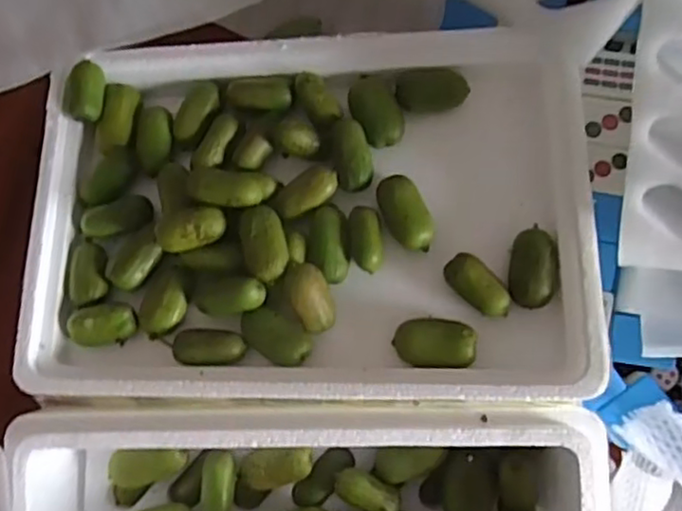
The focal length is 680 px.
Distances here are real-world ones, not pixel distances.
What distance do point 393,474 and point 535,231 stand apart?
170 mm

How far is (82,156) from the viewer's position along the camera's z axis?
45.8 cm

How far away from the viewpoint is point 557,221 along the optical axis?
16.10 inches

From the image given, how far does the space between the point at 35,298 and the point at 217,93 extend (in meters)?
0.178

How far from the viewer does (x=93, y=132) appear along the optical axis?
461mm

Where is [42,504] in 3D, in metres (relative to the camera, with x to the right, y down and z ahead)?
(-0.175, 0.146, 0.385)

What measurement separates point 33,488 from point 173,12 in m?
0.324

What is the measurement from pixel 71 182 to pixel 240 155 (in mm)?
116

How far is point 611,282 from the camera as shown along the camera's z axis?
0.440 metres

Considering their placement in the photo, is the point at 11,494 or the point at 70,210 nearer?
the point at 11,494

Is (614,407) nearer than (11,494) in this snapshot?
No

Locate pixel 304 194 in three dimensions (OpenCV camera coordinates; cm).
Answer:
(-2.3, -3.8, 42.7)

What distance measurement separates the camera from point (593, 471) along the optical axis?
0.372 meters

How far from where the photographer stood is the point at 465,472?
415 millimetres

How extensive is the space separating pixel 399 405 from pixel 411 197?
0.409 ft

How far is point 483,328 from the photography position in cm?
40.9

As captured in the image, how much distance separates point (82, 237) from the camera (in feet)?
1.435

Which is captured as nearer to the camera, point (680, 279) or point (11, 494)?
point (11, 494)

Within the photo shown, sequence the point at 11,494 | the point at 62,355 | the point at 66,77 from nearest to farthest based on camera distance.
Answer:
the point at 11,494 < the point at 62,355 < the point at 66,77

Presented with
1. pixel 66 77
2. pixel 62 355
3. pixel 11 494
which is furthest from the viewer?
pixel 66 77

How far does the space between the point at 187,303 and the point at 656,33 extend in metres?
0.293

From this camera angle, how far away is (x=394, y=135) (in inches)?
17.19

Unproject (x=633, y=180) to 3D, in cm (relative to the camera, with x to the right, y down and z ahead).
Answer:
(15.6, -4.0, 37.3)
